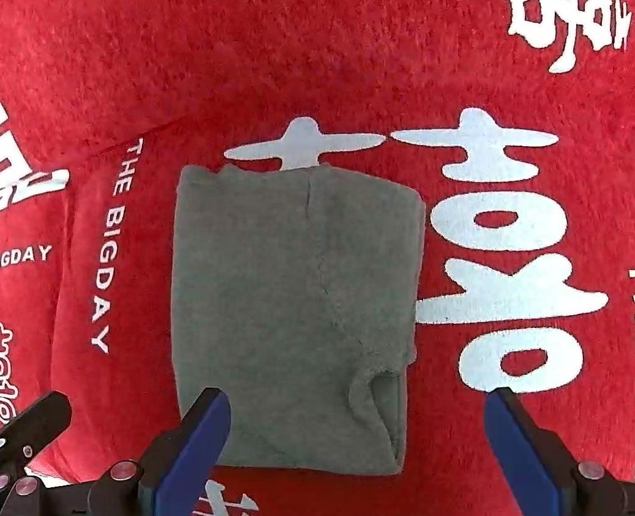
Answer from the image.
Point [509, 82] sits 350 millimetres from the camera.
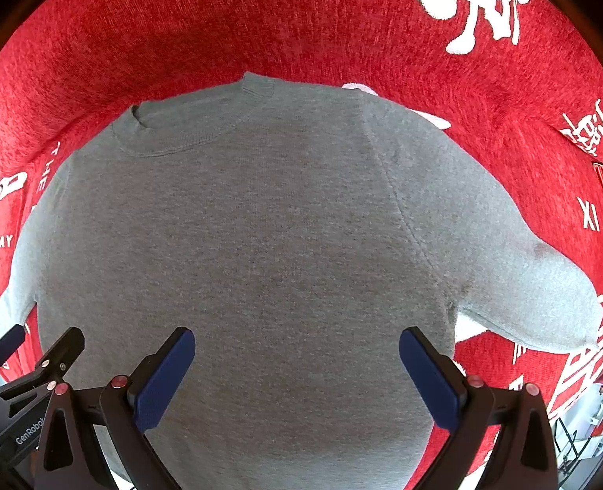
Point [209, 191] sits 164 millimetres from the camera.
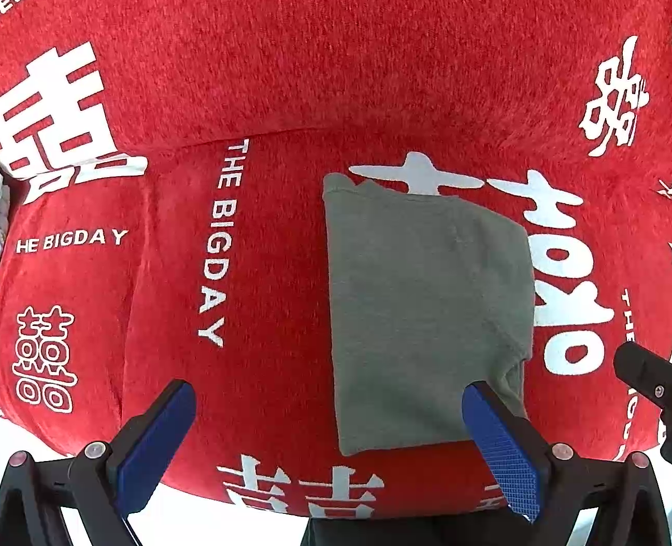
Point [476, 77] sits 294 millimetres from the camera.
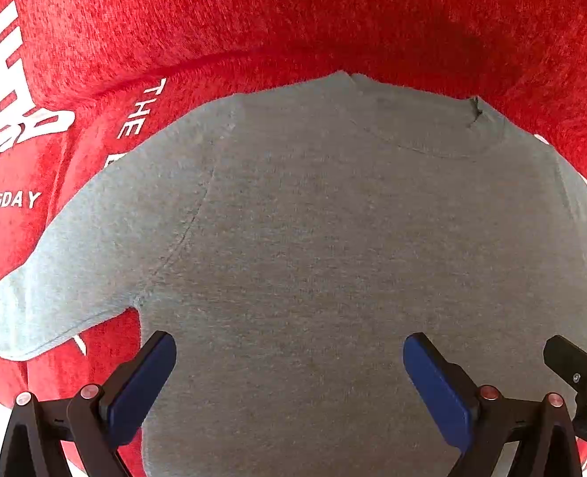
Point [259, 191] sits 184 millimetres from the camera.
